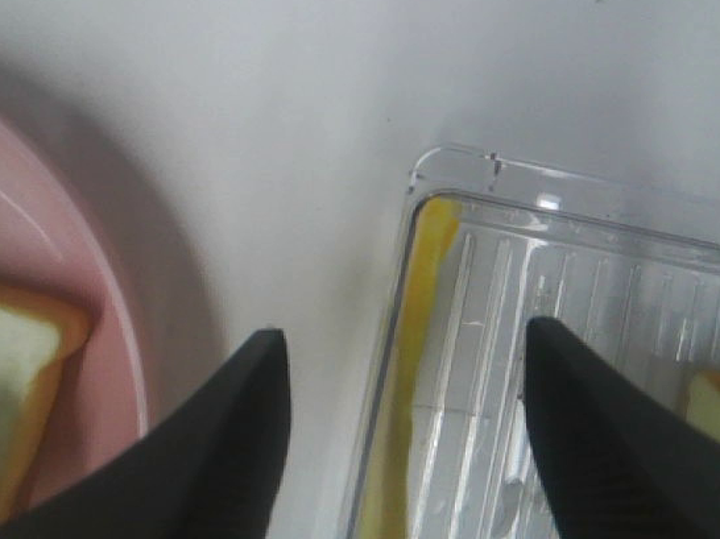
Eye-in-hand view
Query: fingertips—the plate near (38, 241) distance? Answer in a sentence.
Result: Measured at the fingertips, my distance to the plate is 12 cm.
